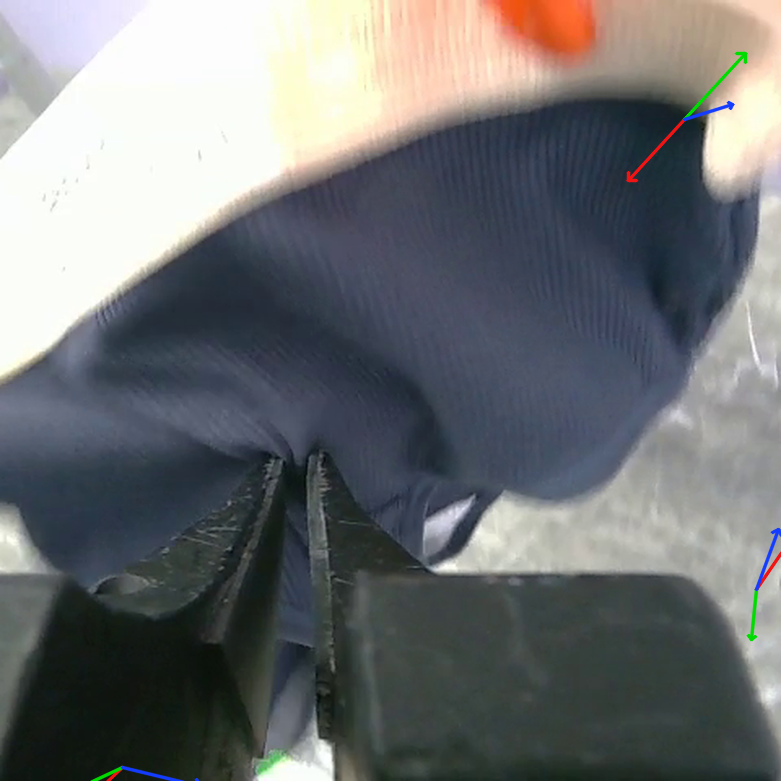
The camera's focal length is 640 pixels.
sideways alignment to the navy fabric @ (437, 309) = 3 cm right
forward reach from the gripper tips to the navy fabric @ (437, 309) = 2 cm
